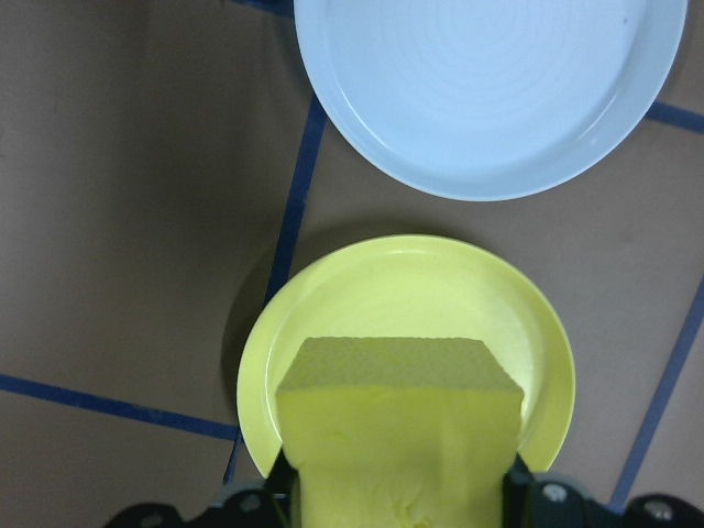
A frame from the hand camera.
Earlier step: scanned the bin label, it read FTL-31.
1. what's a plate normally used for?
serving or holding food
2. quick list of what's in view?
pale blue plate, yellow plate, yellow foam-like block, blue tape lines, black gripper parts
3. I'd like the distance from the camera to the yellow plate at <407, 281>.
Its depth is about 29.6 cm.
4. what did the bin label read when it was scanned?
The bin label read FTL-31.
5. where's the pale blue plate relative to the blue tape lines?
The pale blue plate is on top of the surface marked with blue tape, covering part of the lines.
